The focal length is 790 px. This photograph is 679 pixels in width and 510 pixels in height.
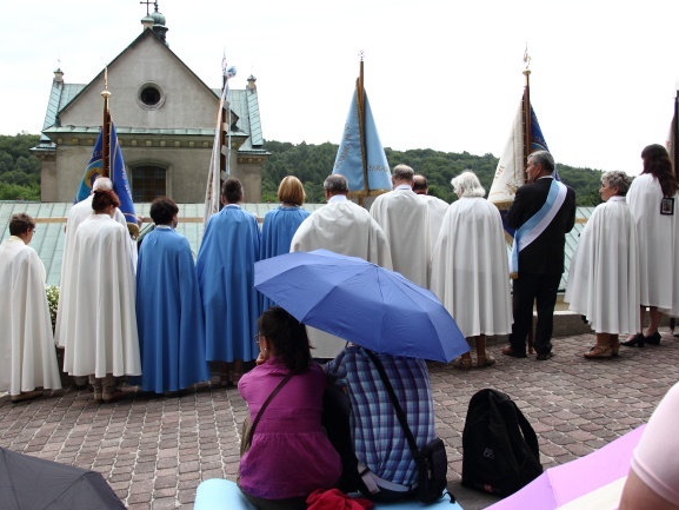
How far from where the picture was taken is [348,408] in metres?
4.32

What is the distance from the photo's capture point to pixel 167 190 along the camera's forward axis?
101ft

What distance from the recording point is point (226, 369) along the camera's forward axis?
8351mm

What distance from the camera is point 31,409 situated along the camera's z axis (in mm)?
7818

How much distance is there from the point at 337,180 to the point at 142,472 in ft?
11.8

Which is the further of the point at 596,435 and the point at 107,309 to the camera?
the point at 107,309

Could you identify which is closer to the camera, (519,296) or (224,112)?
(519,296)

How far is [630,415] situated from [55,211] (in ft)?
55.3

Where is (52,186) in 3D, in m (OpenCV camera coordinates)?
(-11.35, -2.70, 31.04)

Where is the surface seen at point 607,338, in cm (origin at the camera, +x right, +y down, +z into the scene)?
(292, 91, 869)

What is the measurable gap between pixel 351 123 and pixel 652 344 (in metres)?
4.45

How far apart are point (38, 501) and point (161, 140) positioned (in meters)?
29.1

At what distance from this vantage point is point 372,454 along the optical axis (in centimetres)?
414

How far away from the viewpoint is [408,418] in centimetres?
418

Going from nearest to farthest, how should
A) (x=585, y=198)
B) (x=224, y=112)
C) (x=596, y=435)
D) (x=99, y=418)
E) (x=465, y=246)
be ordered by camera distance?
(x=596, y=435) → (x=99, y=418) → (x=465, y=246) → (x=224, y=112) → (x=585, y=198)

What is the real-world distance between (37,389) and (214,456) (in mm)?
3632

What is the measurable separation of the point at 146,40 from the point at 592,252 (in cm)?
2631

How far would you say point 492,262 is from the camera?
8530mm

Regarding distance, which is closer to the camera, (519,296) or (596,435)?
(596,435)

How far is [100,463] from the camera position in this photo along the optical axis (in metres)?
5.69

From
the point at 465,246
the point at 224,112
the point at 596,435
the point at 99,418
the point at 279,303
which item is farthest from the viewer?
the point at 224,112

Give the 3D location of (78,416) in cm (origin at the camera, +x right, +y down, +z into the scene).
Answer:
(-243, 150, 732)

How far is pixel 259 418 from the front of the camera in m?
4.04
